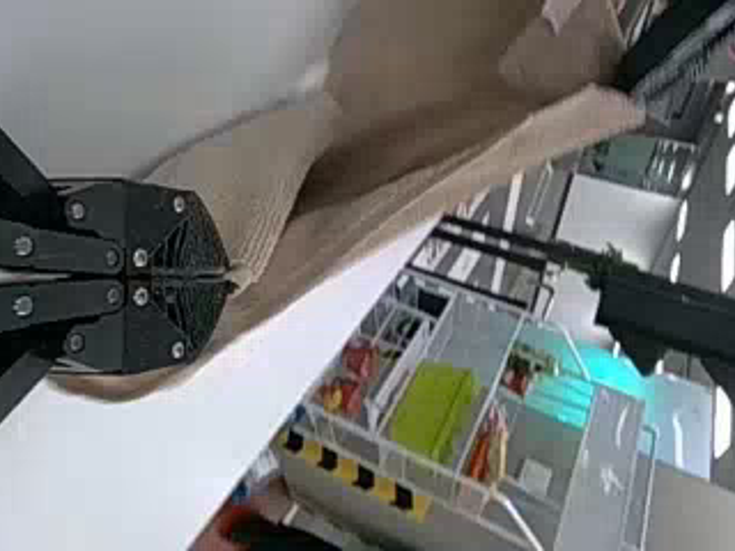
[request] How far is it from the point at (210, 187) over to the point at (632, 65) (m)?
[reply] 0.282
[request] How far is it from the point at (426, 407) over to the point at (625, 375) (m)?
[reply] 1.536
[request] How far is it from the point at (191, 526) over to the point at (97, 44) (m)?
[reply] 0.426
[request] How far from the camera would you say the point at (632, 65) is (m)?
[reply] 0.310
